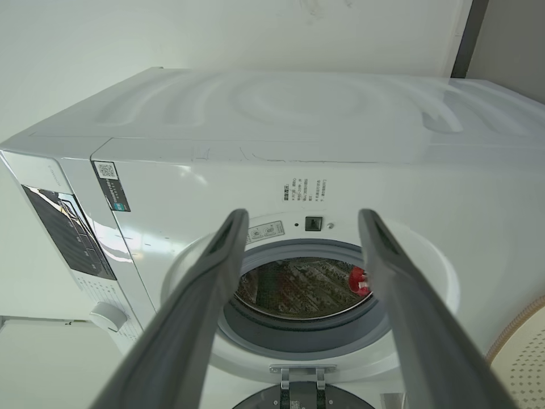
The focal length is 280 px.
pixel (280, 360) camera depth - 58.9 centimetres.
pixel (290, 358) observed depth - 57.4 centimetres.
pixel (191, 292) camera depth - 7.6 centimetres.
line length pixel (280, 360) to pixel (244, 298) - 14.9 centimetres.
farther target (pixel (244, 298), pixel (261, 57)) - Pixel (261, 57).
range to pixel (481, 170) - 28.4 centimetres.
